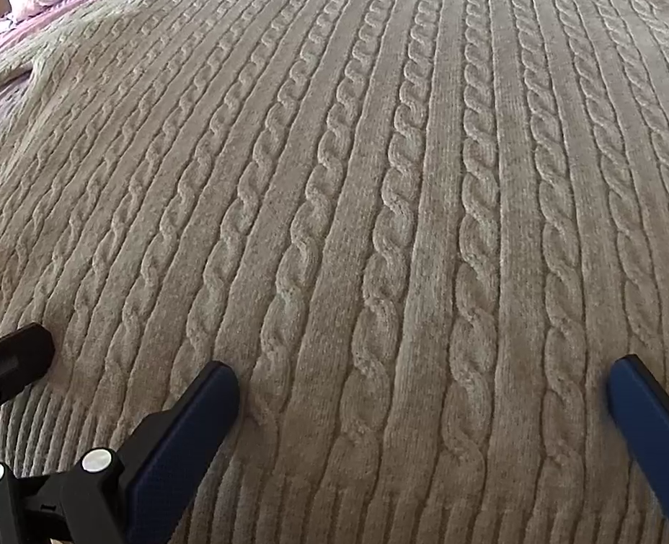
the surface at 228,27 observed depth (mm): 238
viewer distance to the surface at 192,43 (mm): 234
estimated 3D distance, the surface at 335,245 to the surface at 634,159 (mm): 117
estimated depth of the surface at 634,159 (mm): 135
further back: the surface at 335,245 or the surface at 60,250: surface at 60,250
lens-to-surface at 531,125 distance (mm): 153
